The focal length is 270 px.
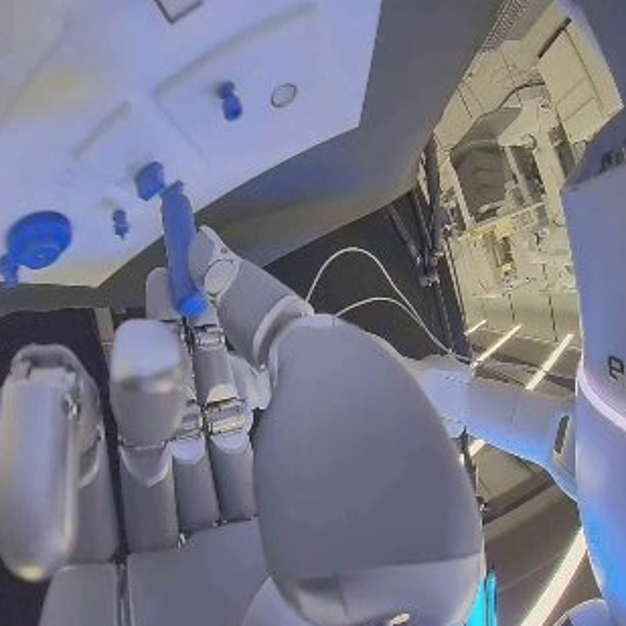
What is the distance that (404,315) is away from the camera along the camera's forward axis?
763mm

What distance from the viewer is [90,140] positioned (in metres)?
0.134

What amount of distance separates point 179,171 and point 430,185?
2.018 feet

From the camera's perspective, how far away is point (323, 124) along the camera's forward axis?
271 millimetres

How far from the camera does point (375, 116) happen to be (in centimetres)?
29.9

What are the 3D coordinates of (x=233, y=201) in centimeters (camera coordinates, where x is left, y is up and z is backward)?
(10.0, 12.0, -34.4)

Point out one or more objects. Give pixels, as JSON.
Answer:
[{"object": "slim blue pin", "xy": [179, 250]}]

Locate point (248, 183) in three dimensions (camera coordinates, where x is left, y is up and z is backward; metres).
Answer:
(0.075, 0.127, -0.317)

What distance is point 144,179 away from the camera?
0.603 feet

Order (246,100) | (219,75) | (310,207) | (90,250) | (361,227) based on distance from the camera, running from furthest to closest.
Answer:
(361,227), (310,207), (90,250), (246,100), (219,75)

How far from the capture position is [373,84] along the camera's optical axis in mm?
240

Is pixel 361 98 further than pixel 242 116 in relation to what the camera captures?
Yes

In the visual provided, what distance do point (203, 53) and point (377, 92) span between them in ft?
0.614

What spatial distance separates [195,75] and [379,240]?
0.666 meters

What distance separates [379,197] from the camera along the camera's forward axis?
0.622 m

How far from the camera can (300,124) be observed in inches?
9.95

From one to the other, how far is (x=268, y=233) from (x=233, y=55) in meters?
0.389

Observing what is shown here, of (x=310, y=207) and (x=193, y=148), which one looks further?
(x=310, y=207)
